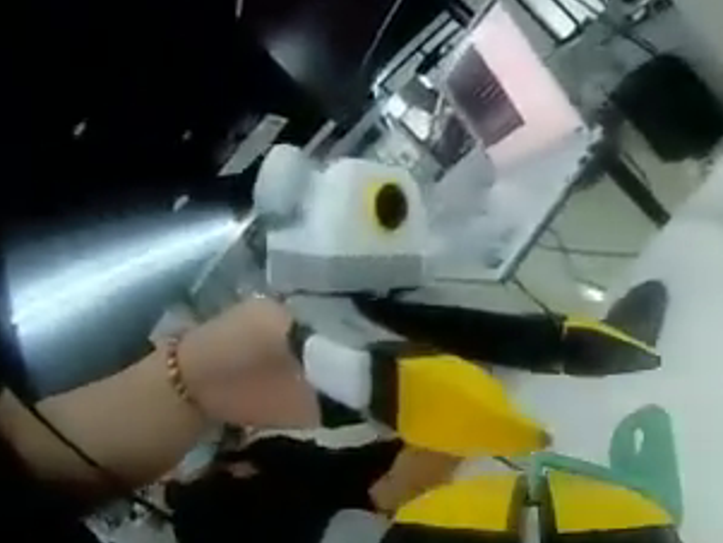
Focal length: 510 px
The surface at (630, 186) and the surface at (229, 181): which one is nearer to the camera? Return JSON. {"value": "surface at (630, 186)"}
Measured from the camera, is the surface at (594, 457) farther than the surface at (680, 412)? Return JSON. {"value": true}
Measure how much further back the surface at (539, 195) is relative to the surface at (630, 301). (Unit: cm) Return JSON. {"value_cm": 21.7}
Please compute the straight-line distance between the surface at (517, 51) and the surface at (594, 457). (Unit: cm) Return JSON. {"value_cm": 54.2}
